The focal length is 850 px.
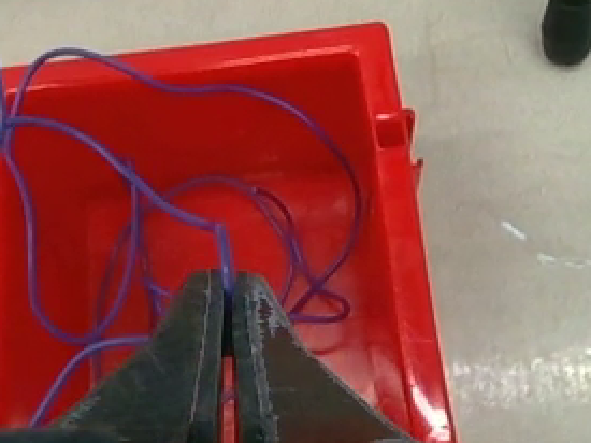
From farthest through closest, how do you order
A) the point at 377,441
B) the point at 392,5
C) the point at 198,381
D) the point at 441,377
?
1. the point at 392,5
2. the point at 441,377
3. the point at 198,381
4. the point at 377,441

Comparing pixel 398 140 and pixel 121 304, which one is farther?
pixel 121 304

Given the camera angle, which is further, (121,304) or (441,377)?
(121,304)

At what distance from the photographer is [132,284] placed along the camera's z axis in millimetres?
293

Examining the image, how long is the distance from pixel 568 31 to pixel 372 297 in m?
0.115

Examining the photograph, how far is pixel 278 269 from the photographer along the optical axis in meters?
0.293

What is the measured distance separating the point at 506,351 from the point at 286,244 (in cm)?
8.0

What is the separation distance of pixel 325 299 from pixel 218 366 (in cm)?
18.9

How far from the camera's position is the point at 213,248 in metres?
0.296

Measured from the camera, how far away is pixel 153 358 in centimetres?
10.1

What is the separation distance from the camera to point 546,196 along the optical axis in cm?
29.7

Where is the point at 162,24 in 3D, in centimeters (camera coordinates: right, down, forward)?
(-5.3, -7.8, 33.0)

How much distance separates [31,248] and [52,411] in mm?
49

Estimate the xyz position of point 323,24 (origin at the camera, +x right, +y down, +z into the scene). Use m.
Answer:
(0.010, -0.076, 0.325)

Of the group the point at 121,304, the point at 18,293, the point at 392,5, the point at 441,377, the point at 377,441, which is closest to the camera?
the point at 377,441

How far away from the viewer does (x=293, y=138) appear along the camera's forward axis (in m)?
0.269

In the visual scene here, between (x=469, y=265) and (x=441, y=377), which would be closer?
(x=441, y=377)

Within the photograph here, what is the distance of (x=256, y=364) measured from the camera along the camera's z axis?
0.327ft

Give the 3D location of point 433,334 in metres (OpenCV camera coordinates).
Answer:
(0.033, 0.027, 0.210)

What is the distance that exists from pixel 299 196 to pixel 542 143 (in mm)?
88

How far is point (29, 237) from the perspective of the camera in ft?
0.791

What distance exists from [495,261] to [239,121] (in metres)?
0.102

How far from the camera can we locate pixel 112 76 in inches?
9.23
